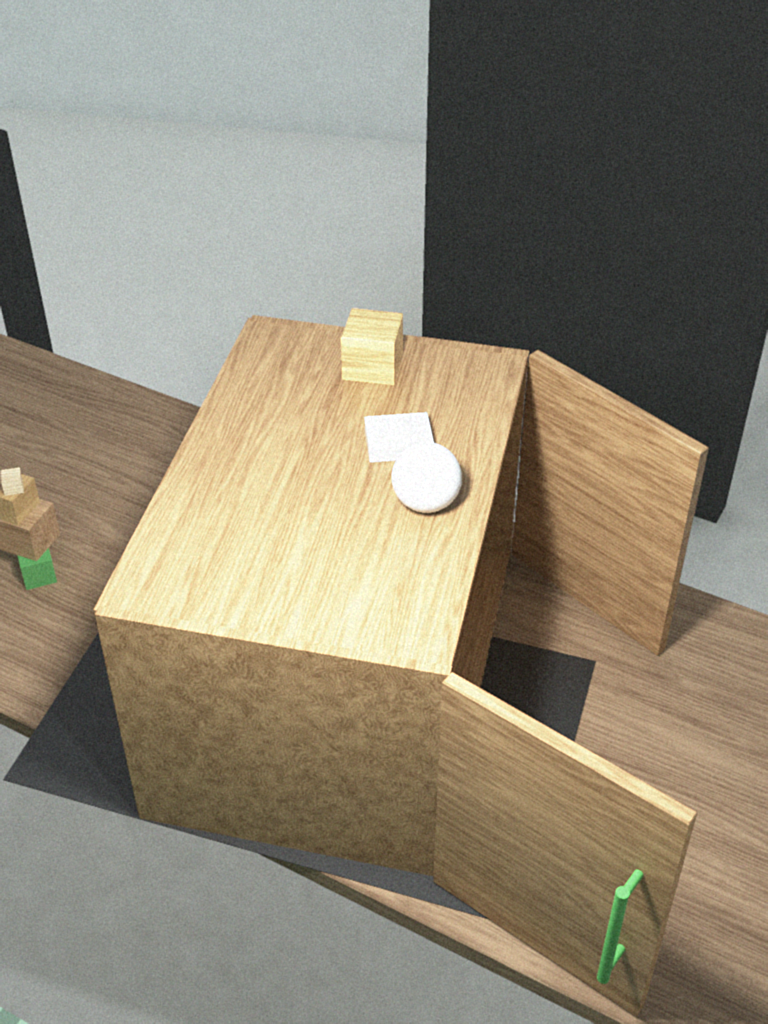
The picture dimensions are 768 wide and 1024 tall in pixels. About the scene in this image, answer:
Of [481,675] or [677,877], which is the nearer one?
[677,877]

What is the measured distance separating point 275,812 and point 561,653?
1.365 ft

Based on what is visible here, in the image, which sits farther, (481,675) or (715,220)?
(715,220)

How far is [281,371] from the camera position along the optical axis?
1436mm

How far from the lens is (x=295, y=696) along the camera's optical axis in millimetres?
1185

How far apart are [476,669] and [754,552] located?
5.038ft

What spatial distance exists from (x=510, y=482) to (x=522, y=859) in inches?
20.67

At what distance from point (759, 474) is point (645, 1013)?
2027mm

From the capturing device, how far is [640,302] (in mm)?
2690

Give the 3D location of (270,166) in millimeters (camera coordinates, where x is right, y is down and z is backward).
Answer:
(-359, -1092, -4161)

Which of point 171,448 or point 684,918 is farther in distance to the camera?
point 171,448

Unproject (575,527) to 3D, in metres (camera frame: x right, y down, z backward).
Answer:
(0.225, 0.018, -1.545)

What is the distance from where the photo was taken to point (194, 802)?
1.340 metres

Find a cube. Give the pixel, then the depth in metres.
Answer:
(12, 481), 1.550 metres

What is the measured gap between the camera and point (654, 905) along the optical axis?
1.101 meters

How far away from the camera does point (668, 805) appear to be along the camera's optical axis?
3.355 feet

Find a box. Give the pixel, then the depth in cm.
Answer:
(395, 434), 132.4 cm

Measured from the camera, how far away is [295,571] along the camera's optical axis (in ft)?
3.971

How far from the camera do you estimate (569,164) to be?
101.53 inches
